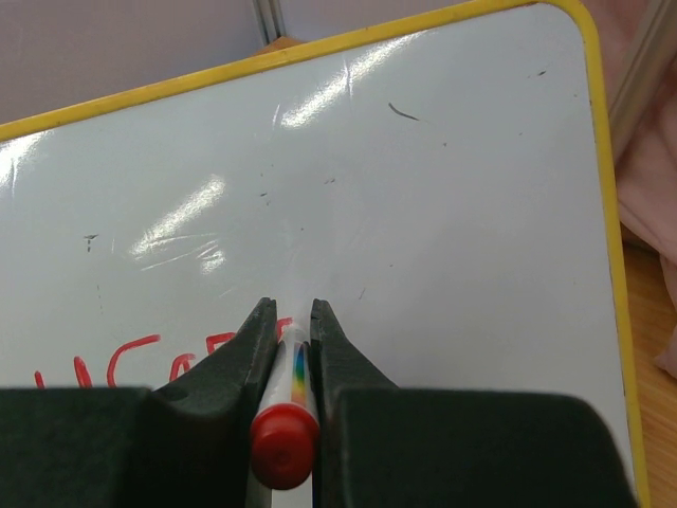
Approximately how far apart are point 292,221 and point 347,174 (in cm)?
3.0

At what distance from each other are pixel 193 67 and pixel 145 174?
588 mm

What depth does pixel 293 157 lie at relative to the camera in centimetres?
18.4

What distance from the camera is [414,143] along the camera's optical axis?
18.9cm

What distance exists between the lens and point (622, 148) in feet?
0.996

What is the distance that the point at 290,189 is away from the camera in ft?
0.610

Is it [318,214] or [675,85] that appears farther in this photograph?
[675,85]

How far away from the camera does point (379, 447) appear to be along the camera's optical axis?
33 mm

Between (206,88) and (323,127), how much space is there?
0.158 feet

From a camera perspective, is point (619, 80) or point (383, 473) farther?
point (619, 80)

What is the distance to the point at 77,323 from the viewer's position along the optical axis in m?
0.184

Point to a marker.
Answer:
(297, 365)

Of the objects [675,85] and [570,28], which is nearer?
[570,28]

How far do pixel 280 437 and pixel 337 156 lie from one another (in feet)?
0.442

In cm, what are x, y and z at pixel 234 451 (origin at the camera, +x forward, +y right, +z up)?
(6.7, -1.6, -3.0)

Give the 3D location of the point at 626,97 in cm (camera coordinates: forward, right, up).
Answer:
(27.6, 17.1, 9.3)

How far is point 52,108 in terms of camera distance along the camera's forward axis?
0.570 meters

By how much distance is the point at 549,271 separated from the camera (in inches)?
8.17
